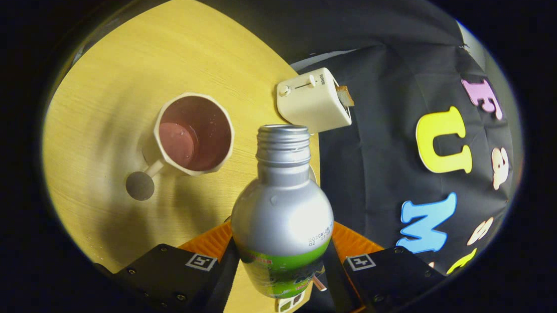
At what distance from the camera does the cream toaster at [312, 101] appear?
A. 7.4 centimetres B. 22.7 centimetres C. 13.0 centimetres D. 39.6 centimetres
D
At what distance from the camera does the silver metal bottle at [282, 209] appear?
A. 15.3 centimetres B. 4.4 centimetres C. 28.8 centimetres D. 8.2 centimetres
D
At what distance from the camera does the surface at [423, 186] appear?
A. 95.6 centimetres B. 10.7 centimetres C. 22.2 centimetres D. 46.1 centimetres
D
